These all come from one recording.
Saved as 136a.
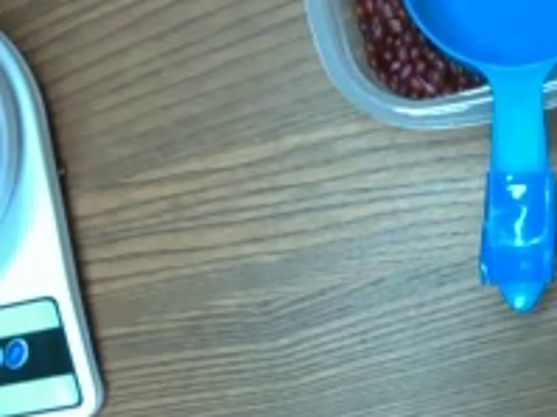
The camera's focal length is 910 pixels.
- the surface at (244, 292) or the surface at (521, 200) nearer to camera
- The surface at (521, 200)
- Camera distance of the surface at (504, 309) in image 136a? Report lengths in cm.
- 39.9 centimeters
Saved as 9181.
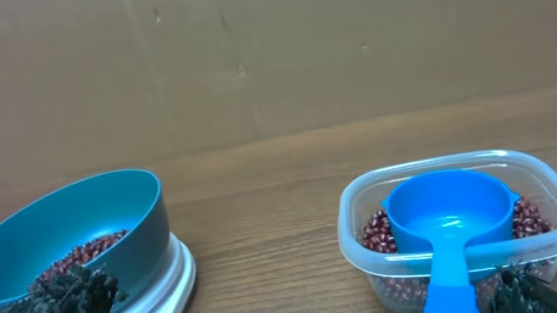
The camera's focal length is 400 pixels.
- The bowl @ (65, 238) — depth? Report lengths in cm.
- 41.3 centimeters
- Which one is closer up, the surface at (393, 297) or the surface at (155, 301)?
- The surface at (393, 297)
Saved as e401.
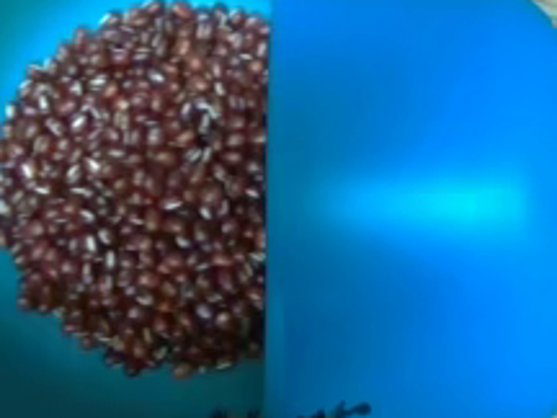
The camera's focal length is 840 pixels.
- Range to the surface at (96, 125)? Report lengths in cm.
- 26.5 centimeters
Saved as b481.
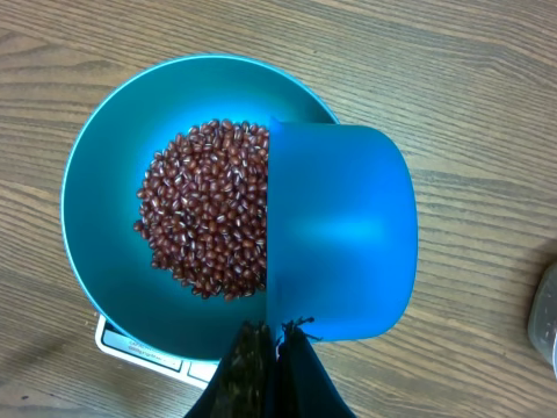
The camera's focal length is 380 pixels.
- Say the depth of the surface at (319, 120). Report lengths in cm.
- 21.0 centimeters
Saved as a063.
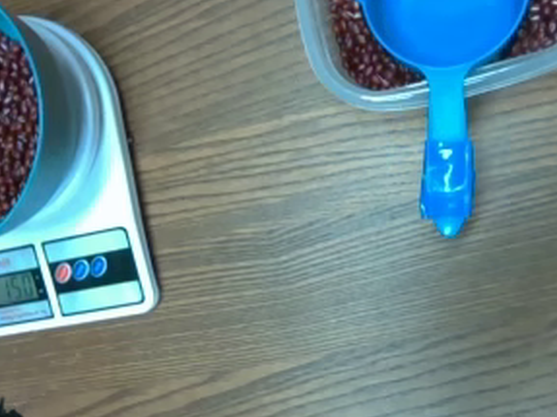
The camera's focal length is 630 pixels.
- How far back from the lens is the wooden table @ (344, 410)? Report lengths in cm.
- 42.2 centimeters
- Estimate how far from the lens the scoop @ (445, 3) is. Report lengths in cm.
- 36.6 centimeters
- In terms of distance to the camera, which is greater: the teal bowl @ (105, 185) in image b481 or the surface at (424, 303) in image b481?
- The surface at (424, 303) in image b481
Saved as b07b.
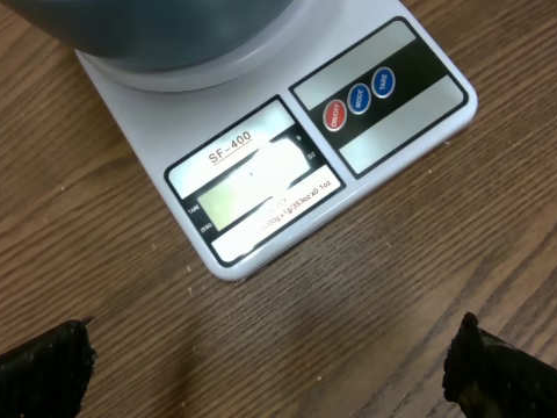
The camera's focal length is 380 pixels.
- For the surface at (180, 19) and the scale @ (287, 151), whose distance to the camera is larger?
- The scale @ (287, 151)
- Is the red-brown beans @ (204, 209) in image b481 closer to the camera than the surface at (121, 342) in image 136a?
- Yes
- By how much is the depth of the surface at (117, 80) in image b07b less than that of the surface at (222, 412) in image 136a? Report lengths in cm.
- 24.9 centimeters
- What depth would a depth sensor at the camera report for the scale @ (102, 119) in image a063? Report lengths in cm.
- 43.3 centimeters
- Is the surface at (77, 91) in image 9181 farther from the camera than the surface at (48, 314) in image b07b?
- Yes
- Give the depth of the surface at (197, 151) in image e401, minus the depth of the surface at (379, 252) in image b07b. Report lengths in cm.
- 8.3 centimeters
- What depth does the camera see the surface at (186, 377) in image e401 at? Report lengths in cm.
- 27.3 centimeters
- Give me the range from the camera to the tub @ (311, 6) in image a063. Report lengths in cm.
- 34.7 centimeters
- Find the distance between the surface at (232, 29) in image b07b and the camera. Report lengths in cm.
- 15.1 centimeters
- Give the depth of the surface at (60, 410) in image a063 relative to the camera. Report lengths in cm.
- 48.2 centimeters
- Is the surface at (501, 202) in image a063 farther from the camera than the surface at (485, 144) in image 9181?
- No
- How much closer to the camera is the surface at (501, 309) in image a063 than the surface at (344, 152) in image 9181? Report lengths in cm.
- 14.3 centimeters
